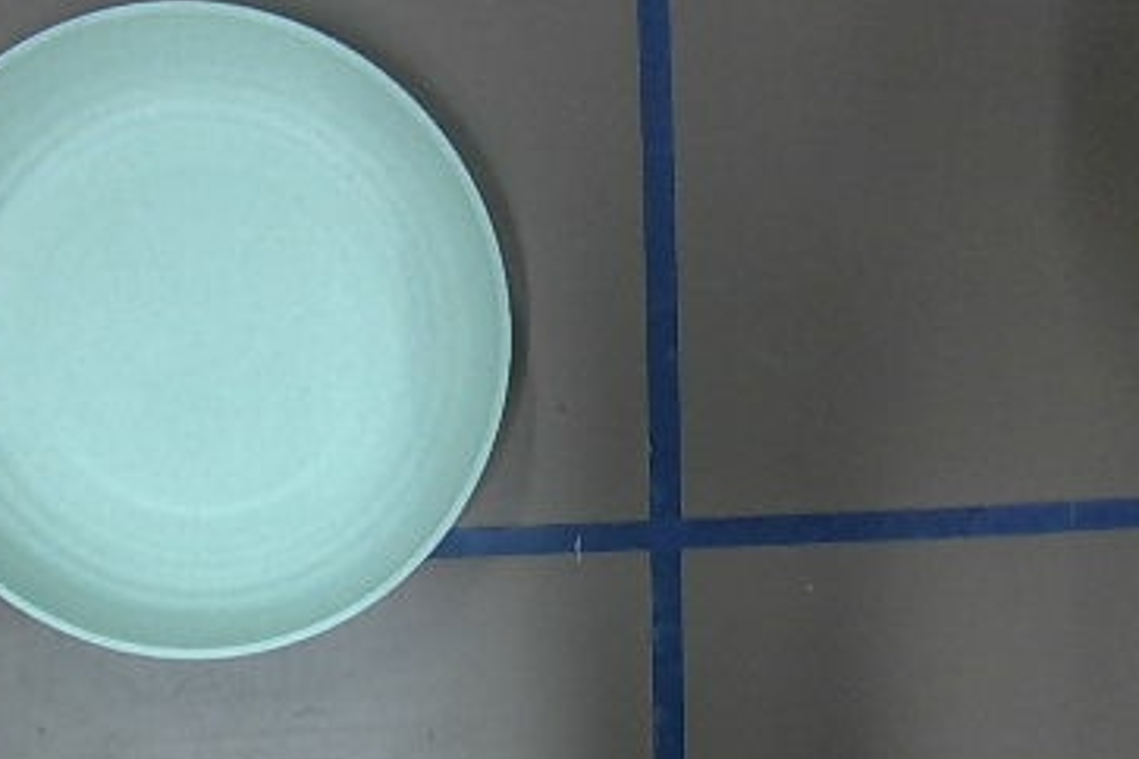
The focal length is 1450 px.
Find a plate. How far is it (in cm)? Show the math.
Location: (183, 302)
Edges: (186, 4), (186, 653)
Span in the image = 653 - 4 = 649 px
Real span ~ 19.7 cm
Distance from the camera = focal length * real span / span in the image = 1450 * 19.7 / 649 = 44.0 cm
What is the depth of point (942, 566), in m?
0.472
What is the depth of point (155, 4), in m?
0.427
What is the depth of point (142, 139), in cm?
45.5
